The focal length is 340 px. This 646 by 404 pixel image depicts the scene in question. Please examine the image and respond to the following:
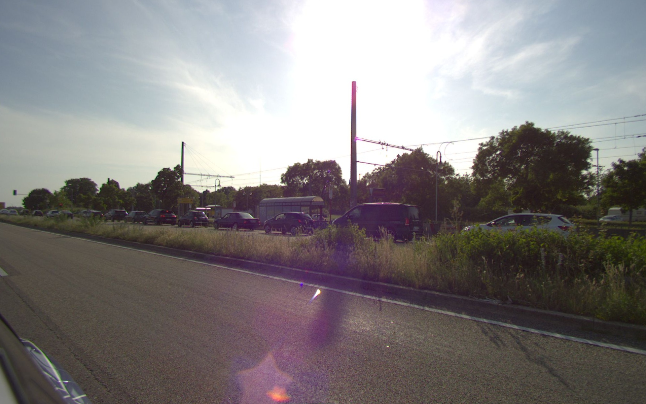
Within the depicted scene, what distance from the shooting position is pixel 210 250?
9621mm

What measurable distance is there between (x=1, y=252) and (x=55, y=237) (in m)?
6.98

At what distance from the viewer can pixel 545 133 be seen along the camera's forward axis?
27.4m

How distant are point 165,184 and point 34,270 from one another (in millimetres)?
36012

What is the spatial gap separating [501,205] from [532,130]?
8.64 metres

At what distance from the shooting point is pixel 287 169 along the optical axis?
52.1 m

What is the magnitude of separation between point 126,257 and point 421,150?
108ft

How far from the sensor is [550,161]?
25.6m

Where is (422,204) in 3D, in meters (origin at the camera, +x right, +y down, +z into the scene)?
(11.81, 0.40, 38.02)

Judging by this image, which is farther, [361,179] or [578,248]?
[361,179]

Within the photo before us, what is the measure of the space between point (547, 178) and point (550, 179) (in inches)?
9.4

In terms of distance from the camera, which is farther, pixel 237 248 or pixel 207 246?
pixel 207 246

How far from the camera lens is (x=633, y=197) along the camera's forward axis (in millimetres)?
29870

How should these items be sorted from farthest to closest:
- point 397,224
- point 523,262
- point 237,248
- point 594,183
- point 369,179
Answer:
1. point 369,179
2. point 594,183
3. point 397,224
4. point 237,248
5. point 523,262

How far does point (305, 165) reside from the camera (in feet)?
174

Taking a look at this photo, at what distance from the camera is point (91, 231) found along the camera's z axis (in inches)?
699

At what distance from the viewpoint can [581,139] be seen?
26626 mm

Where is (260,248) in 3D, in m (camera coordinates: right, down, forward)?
(-1.47, 1.19, 8.68)

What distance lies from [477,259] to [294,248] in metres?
4.28

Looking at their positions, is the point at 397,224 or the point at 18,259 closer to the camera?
the point at 18,259

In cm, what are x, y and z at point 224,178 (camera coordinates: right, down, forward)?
(-1527, -355, 5468)

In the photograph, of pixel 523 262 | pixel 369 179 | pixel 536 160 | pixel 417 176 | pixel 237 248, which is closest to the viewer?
pixel 523 262

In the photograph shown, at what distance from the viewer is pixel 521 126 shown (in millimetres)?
27661
